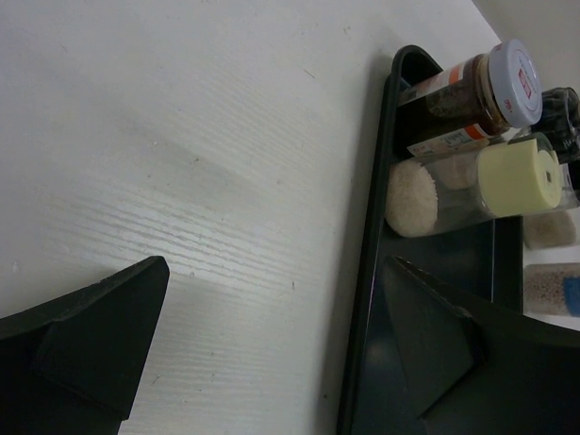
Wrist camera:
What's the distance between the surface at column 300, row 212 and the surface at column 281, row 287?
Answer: 5.0 cm
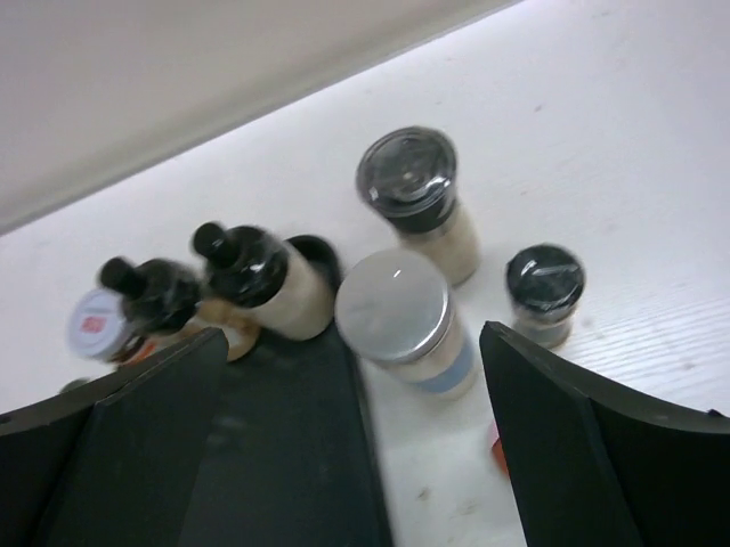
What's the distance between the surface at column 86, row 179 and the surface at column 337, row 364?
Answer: 45.1 cm
